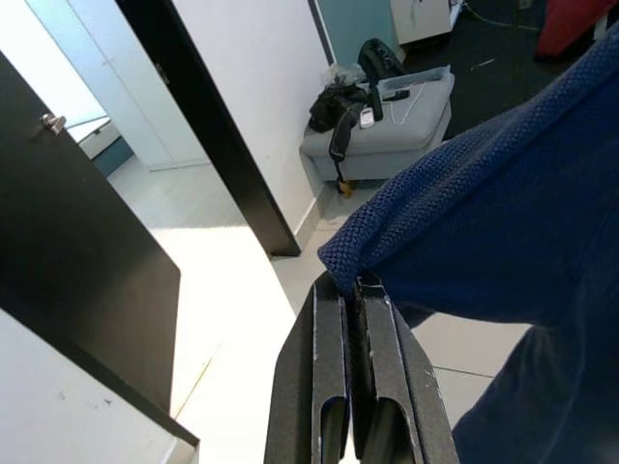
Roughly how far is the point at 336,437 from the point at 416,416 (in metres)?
0.014

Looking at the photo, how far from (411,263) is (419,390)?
0.043 m

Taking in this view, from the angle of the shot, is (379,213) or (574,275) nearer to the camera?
(379,213)

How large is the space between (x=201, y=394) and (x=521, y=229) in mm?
1193

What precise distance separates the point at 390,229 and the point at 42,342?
88.2 cm

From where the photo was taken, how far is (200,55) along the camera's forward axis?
3.518 ft

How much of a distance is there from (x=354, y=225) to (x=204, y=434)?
1139 millimetres

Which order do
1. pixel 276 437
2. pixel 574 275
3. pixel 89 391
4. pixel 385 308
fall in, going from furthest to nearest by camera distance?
pixel 89 391, pixel 574 275, pixel 385 308, pixel 276 437

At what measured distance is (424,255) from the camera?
107 millimetres

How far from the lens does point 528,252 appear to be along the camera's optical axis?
0.113 m

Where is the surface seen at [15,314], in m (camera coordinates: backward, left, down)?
(-0.735, 0.561, 0.158)

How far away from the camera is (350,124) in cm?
136.9

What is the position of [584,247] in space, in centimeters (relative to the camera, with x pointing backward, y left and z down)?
(-11.8, -8.2, 0.5)

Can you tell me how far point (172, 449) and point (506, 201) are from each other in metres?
1.082

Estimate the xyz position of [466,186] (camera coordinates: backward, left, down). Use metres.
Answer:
(-0.095, -0.037, -0.011)

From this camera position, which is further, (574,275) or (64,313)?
(64,313)

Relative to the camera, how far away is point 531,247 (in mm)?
112

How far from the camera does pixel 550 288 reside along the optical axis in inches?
5.12

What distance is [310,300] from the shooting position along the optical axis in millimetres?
89

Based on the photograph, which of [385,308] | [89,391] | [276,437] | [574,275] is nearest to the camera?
[276,437]

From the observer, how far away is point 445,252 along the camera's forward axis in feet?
0.352

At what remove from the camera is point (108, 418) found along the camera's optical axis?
33.12 inches

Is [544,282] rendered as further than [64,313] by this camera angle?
No
